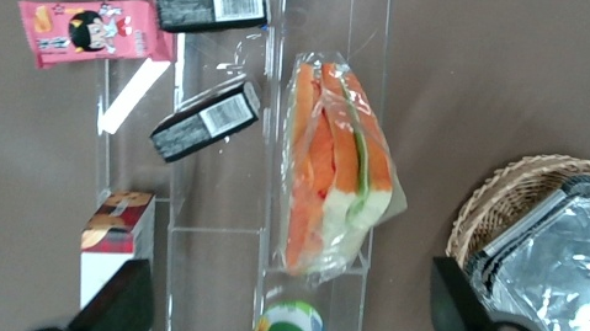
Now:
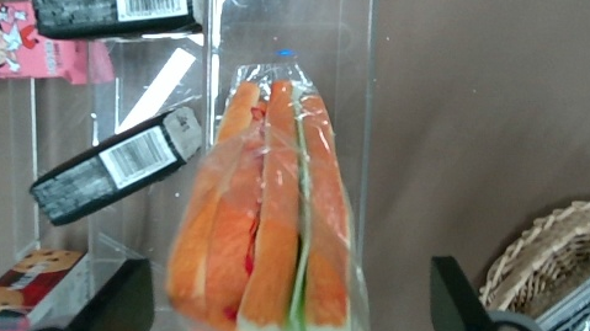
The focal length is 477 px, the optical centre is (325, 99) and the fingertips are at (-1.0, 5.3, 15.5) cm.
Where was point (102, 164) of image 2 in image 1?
[201, 119]
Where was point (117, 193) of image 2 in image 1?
[209, 140]
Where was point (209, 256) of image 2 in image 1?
[312, 161]
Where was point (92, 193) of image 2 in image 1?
[194, 140]
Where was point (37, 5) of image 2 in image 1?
[160, 9]
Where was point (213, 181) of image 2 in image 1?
[303, 123]
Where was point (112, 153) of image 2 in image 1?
[208, 112]
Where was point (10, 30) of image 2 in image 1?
[109, 22]
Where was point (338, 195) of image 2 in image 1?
[376, 131]
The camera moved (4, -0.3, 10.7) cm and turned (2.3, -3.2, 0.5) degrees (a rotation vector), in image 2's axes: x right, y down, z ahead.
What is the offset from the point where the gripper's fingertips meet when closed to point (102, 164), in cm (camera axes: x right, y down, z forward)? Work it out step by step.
In image 1: (201, 119)
Lens distortion: small
Corrected for the turn = (201, 119) rotated by (-2.3, 3.2, -0.5) degrees = (229, 139)
Disparity in x = 229 - 102 = 127 px
Pixels from centre = 229 - 325 = -96 px
Depth = (focal length · move right - pixels from centre · move ahead) / disparity = (477 · 4 - (-96) · 10.7) / 127 = (1908 - (-1027.2)) / 127 = 2935.2 / 127 = 23.1 cm
Right of the camera = (x - centre x) · depth / focal length = (102 - 325) · 23.1 / 477 = -10.8 cm
Down from the camera = (y - centre y) · depth / focal length = (164 - 99) · 23.1 / 477 = 3.1 cm
Offset = (right, down, depth) - fingertips = (-10.8, 3.1, 23.1) - (-1.0, 5.3, 15.5) = (-9.8, -2.2, 7.6) cm
Between the fingers? no
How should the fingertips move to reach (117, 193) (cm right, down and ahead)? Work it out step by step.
In image 1: (209, 140)
Lens distortion: small
Corrected for the turn = (209, 140) rotated by (-2.3, 3.2, -0.5) degrees = (237, 160)
Disparity in x = 237 - 117 = 120 px
Pixels from centre = 237 - 325 = -88 px
Depth = (focal length · move right - pixels from centre · move ahead) / disparity = (477 · 4 - (-88) · 10.7) / 120 = (1908 - (-941.6)) / 120 = 2849.6 / 120 = 23.7 cm
Right of the camera ≈ -10.5 cm
Down from the camera ≈ 4.8 cm
Offset = (right, down, depth) - fingertips = (-10.5, 4.8, 23.7) - (-1.0, 5.3, 15.5) = (-9.5, -0.5, 8.2) cm
Between the fingers? no
